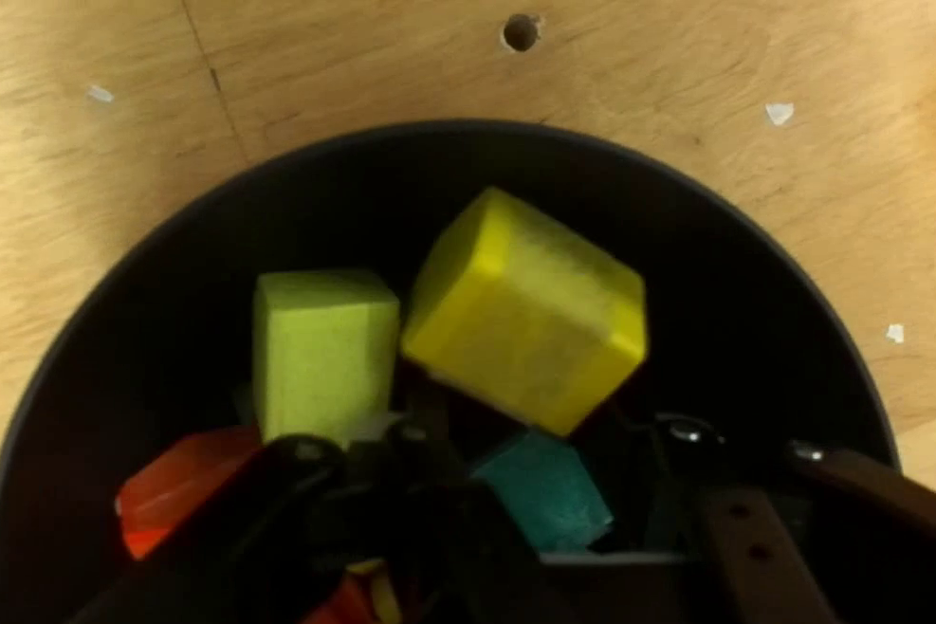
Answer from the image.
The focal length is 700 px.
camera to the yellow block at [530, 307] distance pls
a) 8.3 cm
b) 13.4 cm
b
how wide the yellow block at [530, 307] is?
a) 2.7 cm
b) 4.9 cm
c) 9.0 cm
b
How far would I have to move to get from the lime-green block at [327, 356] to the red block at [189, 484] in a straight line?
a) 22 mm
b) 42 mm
b
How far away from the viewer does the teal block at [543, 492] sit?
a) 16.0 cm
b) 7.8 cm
a
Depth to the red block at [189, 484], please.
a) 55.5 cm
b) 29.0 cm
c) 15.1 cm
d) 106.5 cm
c
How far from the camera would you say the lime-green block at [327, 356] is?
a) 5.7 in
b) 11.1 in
a
